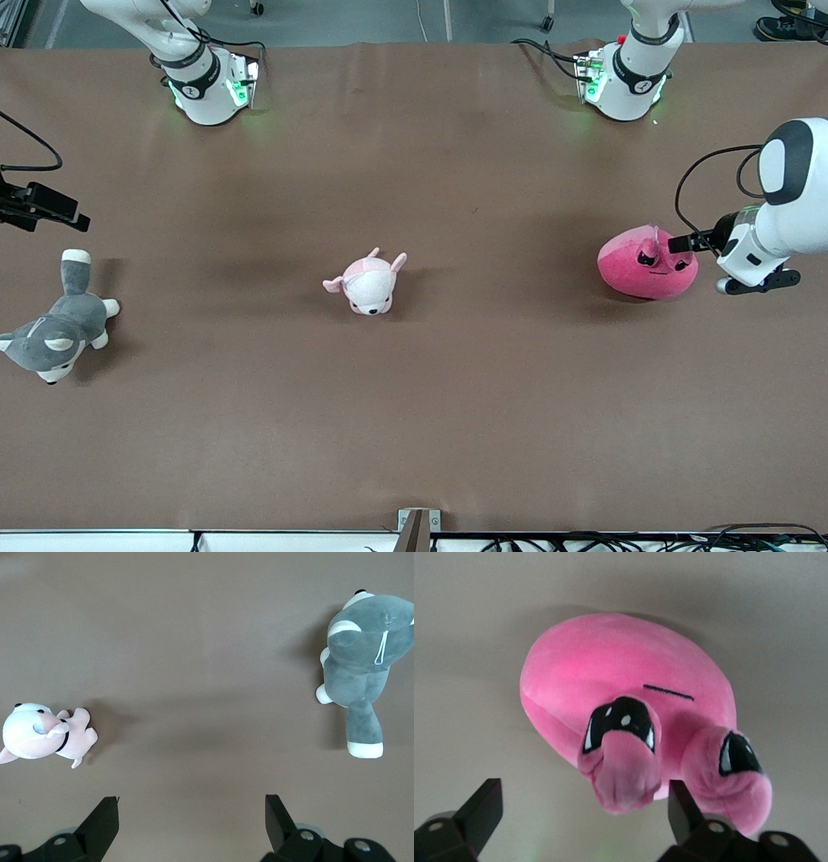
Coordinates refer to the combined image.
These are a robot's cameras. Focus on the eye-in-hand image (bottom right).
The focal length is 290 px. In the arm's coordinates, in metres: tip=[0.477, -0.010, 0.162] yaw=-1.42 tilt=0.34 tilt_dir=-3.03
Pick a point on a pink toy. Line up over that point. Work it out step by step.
Pink toy: at (616, 674)
Spot straight below the gripper: (595, 682)
Error right in the image ≈ 0.019 m
Error up in the image ≈ 0.058 m
Image right, in the arm's axes = (cos(yaw), sin(yaw)) = (cos(-1.42), sin(-1.42)) = (0.150, -0.989)
Image up, in the arm's axes = (-sin(yaw), cos(yaw)) = (0.989, 0.150)
Move = error right × image right + error up × image up = 0.019 × (0.150, -0.989) + 0.058 × (0.989, 0.150) = (0.060, -0.010) m
New position = tip + move = (0.477, -0.010) + (0.060, -0.010) = (0.537, -0.020) m
Distance to move = √(0.060² + (-0.010)²) = 0.061 m
Lined up already (within 0.02 m)? 0.061 ≥ 0.02, so no
